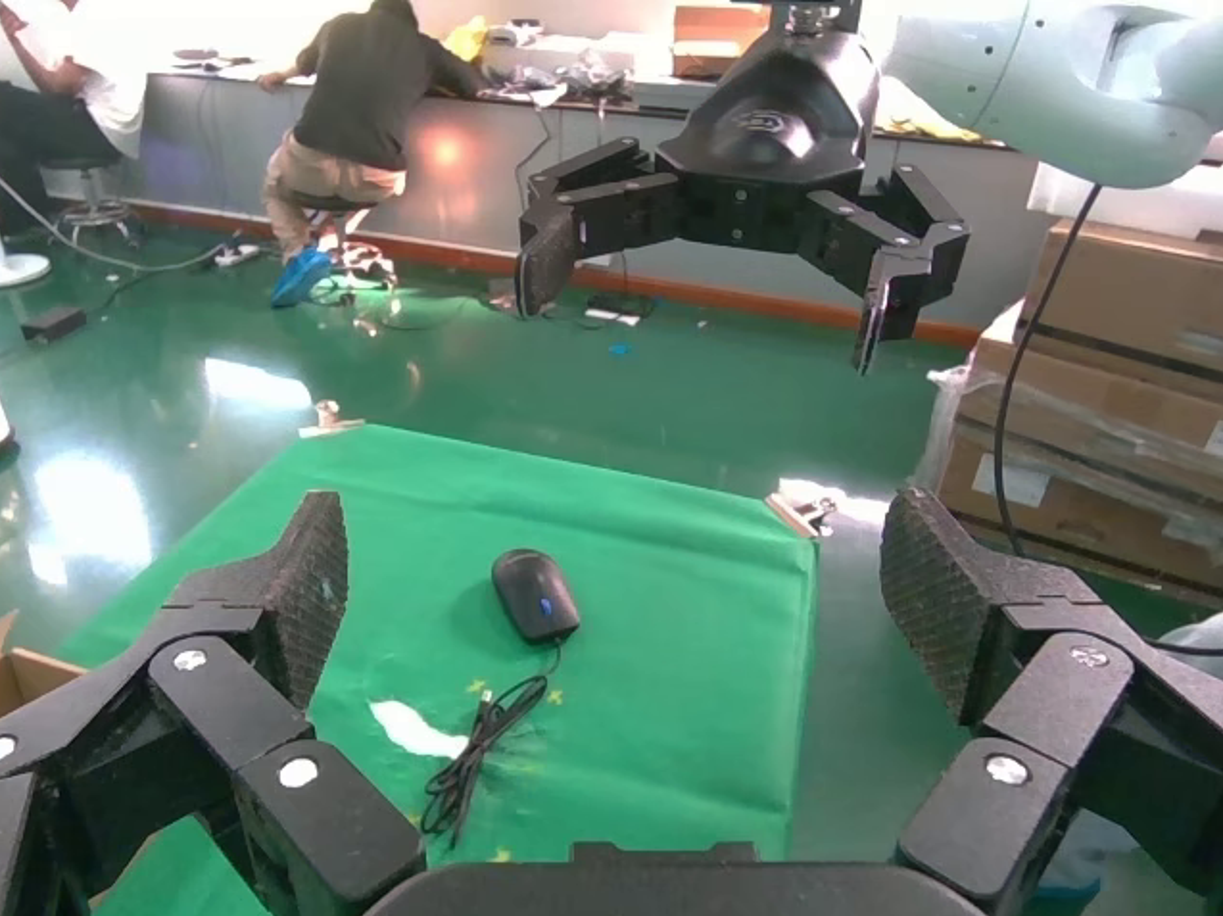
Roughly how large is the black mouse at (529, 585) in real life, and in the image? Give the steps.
True size ≈ 9.1 cm
Edge pixels: (511, 549), (558, 641)
Apparent size = √((558 - 511)² + (641 - 549)²) = 103 px
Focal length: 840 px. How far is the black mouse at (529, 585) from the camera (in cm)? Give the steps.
Distance from the camera = focal length · true size / apparent size = 840 · 9.1 / 103 = 74.2 cm
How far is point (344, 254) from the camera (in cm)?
340.9
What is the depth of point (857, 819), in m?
1.554
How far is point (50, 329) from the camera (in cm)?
307.0
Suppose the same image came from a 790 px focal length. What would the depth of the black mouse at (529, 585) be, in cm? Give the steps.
Distance from the camera = focal length · true size / apparent size = 790 · 9.1 / 103 = 69.8 cm
